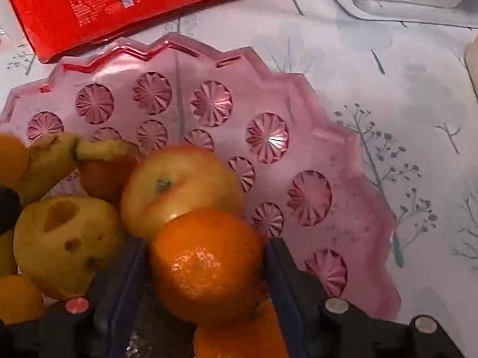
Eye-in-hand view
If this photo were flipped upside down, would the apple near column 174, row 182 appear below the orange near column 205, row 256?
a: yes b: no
a
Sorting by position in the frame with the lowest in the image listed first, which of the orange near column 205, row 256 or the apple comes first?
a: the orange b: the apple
a
